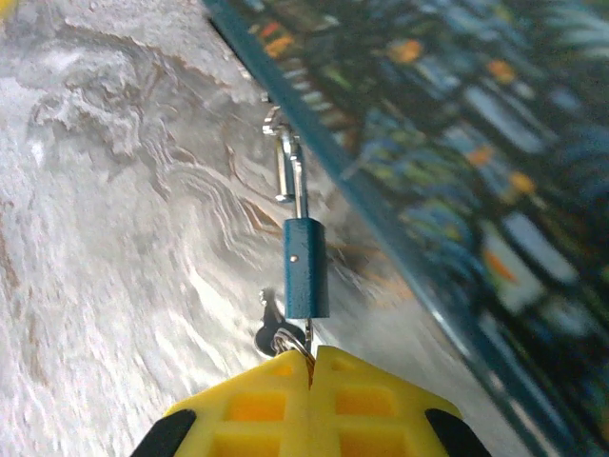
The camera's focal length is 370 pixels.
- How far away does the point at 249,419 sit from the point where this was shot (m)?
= 0.074
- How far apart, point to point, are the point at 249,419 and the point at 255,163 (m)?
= 0.093
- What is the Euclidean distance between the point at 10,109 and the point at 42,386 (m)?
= 0.180
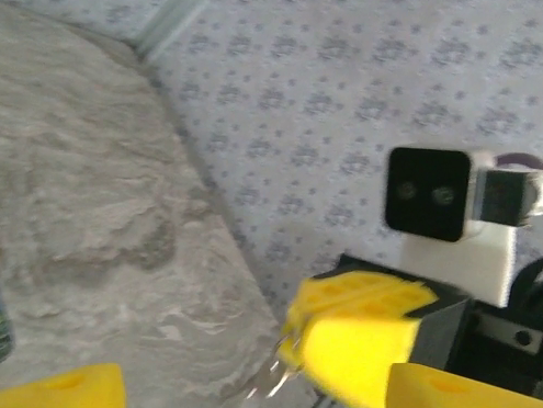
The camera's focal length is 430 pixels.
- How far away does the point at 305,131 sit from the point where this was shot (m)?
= 0.731
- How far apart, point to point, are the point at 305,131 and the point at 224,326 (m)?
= 0.346
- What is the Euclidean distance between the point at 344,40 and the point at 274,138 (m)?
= 0.192
